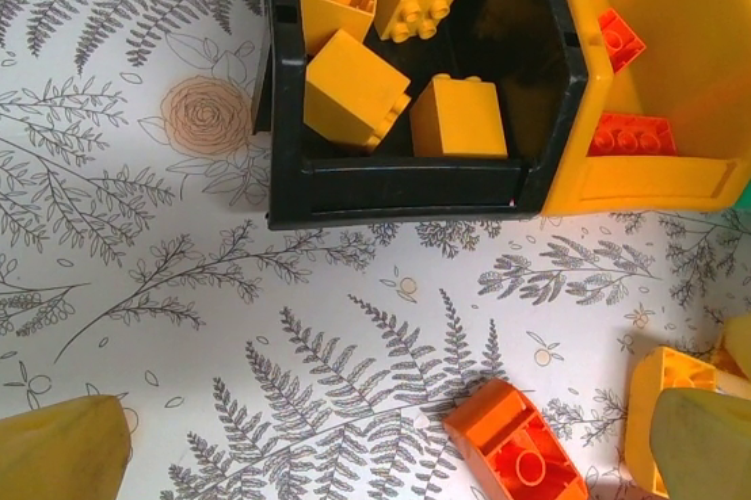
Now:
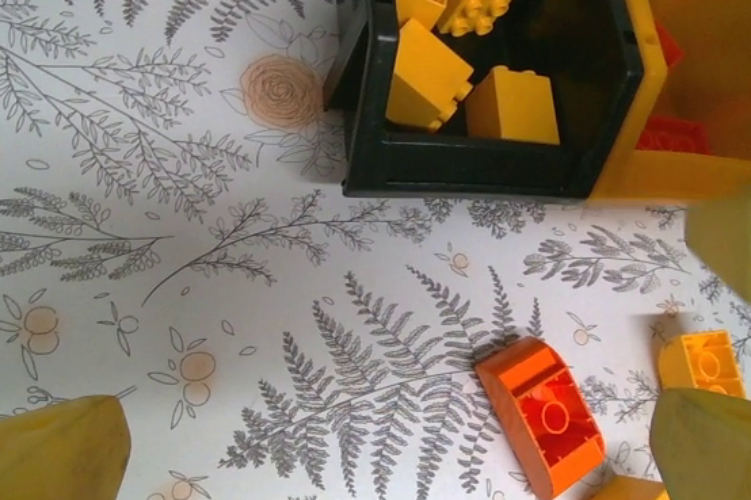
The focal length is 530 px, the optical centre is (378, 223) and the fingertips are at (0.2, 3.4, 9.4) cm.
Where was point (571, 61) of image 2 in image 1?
[518, 64]
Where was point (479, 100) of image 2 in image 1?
[421, 112]
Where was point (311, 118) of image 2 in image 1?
[240, 142]
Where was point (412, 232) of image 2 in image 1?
[354, 258]
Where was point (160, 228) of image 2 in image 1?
[74, 275]
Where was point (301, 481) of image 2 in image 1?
out of view
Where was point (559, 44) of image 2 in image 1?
[506, 44]
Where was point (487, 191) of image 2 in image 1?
[428, 213]
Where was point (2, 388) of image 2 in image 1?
out of view
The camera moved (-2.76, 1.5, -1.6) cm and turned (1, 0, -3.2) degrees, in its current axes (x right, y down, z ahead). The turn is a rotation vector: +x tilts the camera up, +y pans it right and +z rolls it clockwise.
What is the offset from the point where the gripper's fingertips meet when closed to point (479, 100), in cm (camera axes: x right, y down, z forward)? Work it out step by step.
Match in image 1: (421, 112)
Lens distortion: small
With the camera's turn undone = (421, 112) rotated by (-1, 0, 3.2) degrees = (427, 124)
Parallax in x = 427 - 479 = -52 px
Pixels from centre = 427 - 378 = 49 px
Depth = (focal length × move right - pixels from centre × move ahead) / parallax = (530 × (-2.76) - 49 × (-1.6)) / (-52) = (-1462.8 - (-78.4)) / (-52) = -1384.4 / (-52) = 26.6 cm
Right of the camera = (x - centre x) × depth / focal length = (479 - 378) × 26.6 / 530 = 5.1 cm
Down from the camera = (y - centre y) × depth / focal length = (100 - 223) × 26.6 / 530 = -6.2 cm
From the fingertips = (right, down, depth) - fingertips = (5.1, -6.2, 26.6) - (0.2, 3.4, 9.4) = (4.9, -9.6, 17.2) cm
Between the fingers? no
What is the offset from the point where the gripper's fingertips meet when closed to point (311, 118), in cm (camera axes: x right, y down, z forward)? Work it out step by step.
Match in image 1: (240, 142)
Lens distortion: small
With the camera's turn undone = (240, 142) rotated by (-1, 0, 3.2) degrees = (245, 144)
Parallax in x = 245 - 311 = -66 px
Pixels from centre = 245 - 378 = -133 px
Depth = (focal length × move right - pixels from centre × move ahead) / parallax = (530 × (-2.76) - (-133) × (-1.6)) / (-66) = (-1462.8 - 212.8) / (-66) = -1675.6 / (-66) = 25.4 cm
Right of the camera = (x - centre x) × depth / focal length = (311 - 378) × 25.4 / 530 = -3.2 cm
Down from the camera = (y - centre y) × depth / focal length = (118 - 223) × 25.4 / 530 = -5.0 cm
From the fingertips = (right, down, depth) - fingertips = (-3.2, -5.0, 25.4) - (0.2, 3.4, 9.4) = (-3.4, -8.4, 16.0) cm
Between the fingers? no
